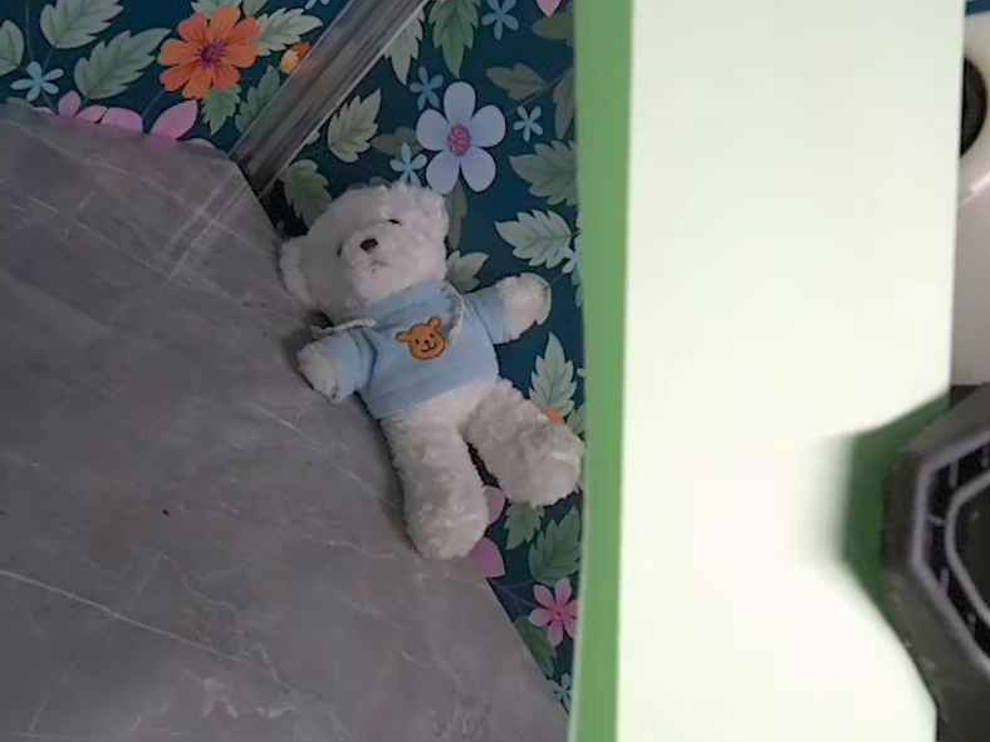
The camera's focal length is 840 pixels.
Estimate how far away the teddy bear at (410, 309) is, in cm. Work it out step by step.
Physical size ≈ 30.1 cm
Opposite edges: (337, 198), (540, 505)
Size in pixels = √((540 - 337)² + (505 - 198)²) = 368 px
Depth = focal length · physical size / size in pixels = 840 · 30.1 / 368 = 68.7 cm
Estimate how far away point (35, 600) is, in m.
0.429
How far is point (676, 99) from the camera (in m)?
0.090
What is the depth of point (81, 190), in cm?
60.4
